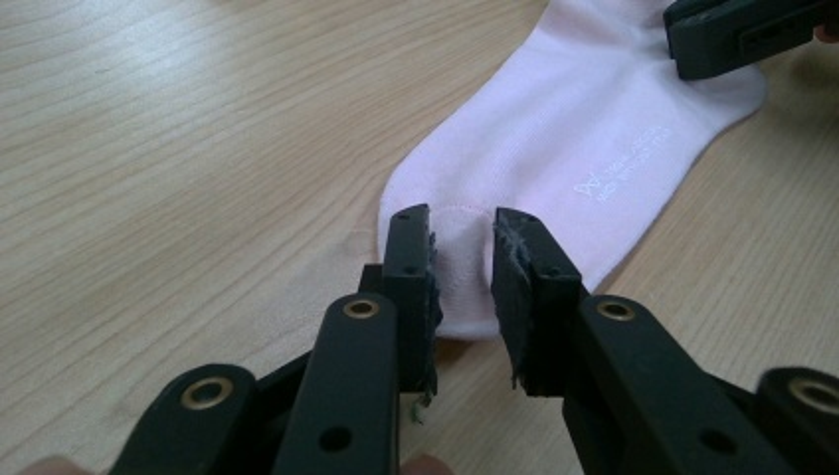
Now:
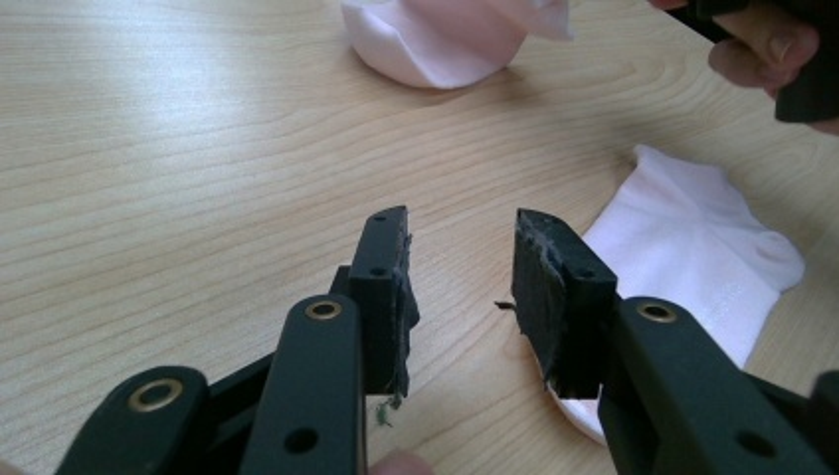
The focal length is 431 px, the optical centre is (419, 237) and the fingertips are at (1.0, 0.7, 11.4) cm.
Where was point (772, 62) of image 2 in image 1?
out of view
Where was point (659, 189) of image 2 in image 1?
[581, 22]
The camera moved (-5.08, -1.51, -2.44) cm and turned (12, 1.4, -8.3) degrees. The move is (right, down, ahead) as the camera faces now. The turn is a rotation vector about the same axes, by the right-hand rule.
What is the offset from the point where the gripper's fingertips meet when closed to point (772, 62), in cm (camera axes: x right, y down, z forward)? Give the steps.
In image 1: out of view, so can't triangulate
Depth: about 18.2 cm
Right of the camera: about 15.1 cm
Down from the camera: about -7.5 cm
From the fingertips = (right, down, depth) - fingertips = (15.1, -7.5, 18.2) - (1.0, 0.7, 11.4) = (14.1, -8.2, 6.8) cm
Would closing now pinch that exact spot? no
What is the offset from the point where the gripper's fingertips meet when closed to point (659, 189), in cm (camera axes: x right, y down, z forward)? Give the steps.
In image 1: (581, 22)
Lens distortion: small
Corrected for the turn = (581, 22) rotated by (-12, -1.4, 8.3) degrees = (579, 149)
Parallax in x = 579 - 659 = -80 px
Pixels from centre = 579 - 419 = 160 px
Depth = (focal length * move right - pixels from centre * move ahead) / parallax = (431 * (-5.08) - 160 * (-2.44)) / (-80) = (-2189.48 - (-390.4)) / (-80) = -1799.08 / (-80) = 22.5 cm
Right of the camera = (x - centre x) * depth / focal length = (659 - 419) * 22.5 / 431 = 12.5 cm
Down from the camera = (y - centre y) * depth / focal length = (189 - 237) * 22.5 / 431 = -2.5 cm
From the fingertips = (right, down, depth) - fingertips = (12.5, -2.5, 22.5) - (1.0, 0.7, 11.4) = (11.5, -3.2, 11.1) cm
Would closing now pinch that exact spot? no
